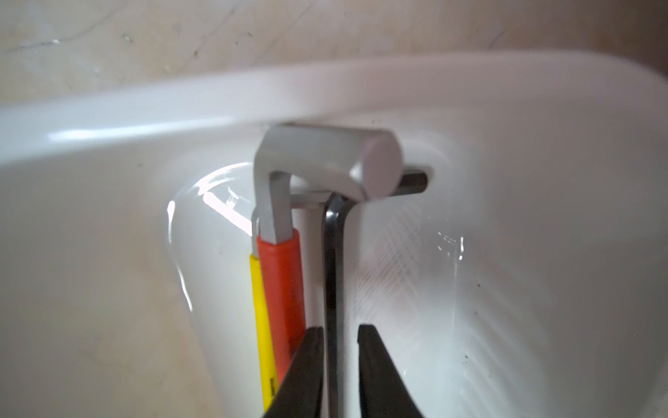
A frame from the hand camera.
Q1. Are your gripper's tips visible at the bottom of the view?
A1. Yes, two dark tips can be seen at the bottom edge.

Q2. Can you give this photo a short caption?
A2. Hex keys in a shiny container

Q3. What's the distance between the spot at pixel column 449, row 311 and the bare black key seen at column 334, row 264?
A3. 2.7 inches

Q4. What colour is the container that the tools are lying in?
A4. The container is white.

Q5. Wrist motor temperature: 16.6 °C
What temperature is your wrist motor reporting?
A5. My wrist motor is reporting 16.6 °C.

